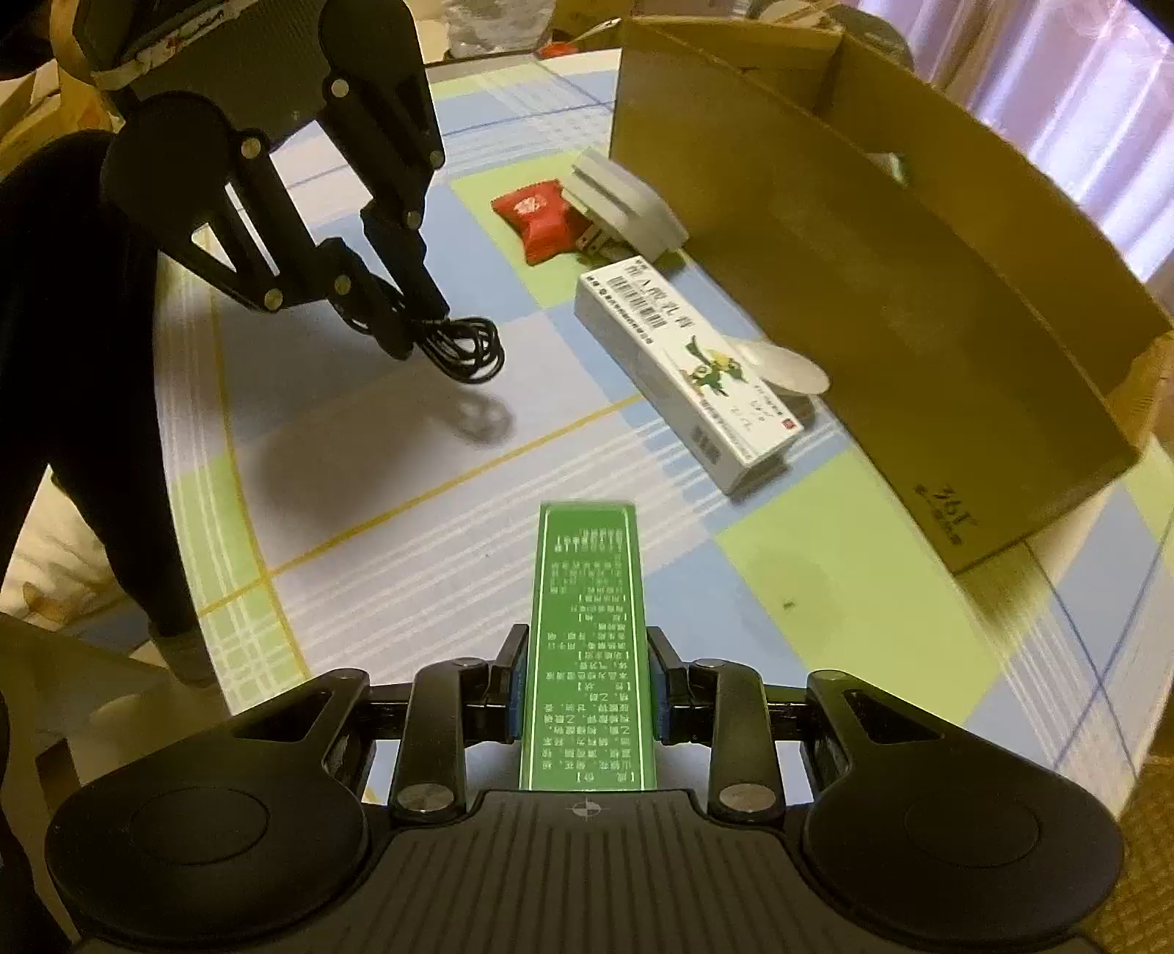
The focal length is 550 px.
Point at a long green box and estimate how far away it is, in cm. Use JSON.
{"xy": [588, 697], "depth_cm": 11.5}
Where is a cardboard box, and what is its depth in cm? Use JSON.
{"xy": [992, 349], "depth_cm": 16.1}
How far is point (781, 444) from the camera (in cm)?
22.2
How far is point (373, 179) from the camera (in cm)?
16.3
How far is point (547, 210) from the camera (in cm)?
28.3
